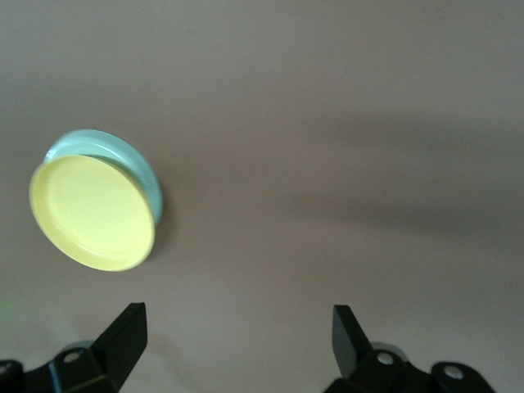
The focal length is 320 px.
Operator: whats the distance gripper tips -> the yellow plate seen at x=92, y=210
Robot: 14.8 inches
